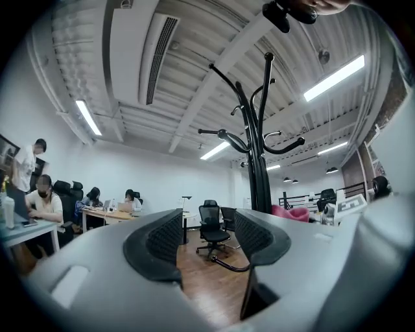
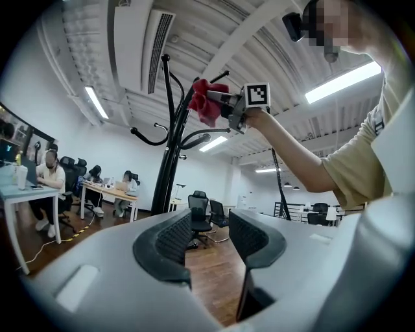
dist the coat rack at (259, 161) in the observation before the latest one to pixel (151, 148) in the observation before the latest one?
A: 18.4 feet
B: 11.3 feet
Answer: B
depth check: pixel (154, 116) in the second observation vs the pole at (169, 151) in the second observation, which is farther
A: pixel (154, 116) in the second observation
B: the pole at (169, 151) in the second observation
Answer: A
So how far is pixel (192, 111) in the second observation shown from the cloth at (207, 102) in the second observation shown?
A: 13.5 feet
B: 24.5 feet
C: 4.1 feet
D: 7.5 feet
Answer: D
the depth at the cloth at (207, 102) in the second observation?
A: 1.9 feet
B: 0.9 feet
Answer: B
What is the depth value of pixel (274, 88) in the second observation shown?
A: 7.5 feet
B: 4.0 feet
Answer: B
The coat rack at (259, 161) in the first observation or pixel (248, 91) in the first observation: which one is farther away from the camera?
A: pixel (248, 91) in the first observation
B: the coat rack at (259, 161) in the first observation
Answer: A
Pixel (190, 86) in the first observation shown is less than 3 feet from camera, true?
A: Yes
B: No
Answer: B
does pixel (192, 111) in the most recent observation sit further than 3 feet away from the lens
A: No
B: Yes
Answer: B
